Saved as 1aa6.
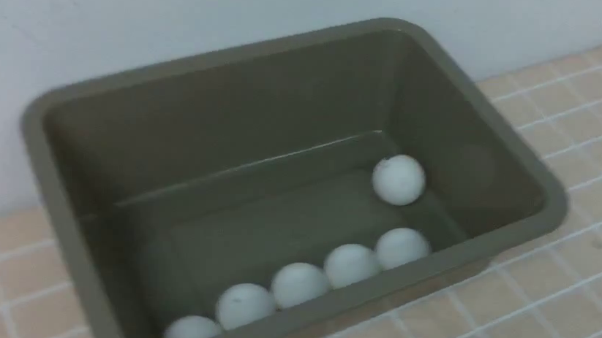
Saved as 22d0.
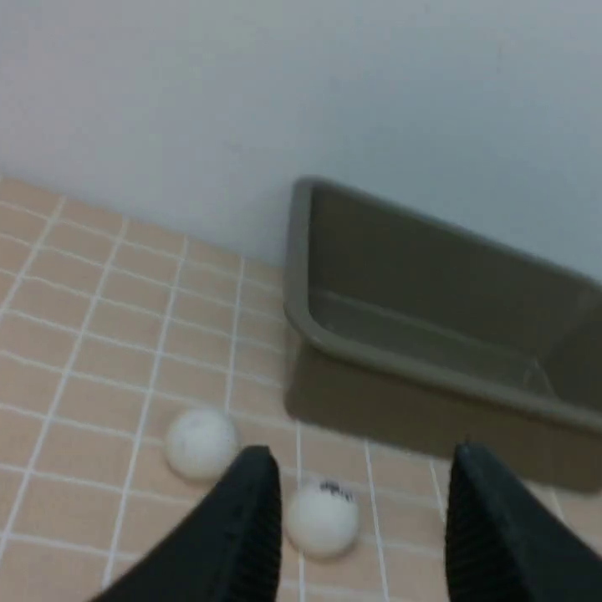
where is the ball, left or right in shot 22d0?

left

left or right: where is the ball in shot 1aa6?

right

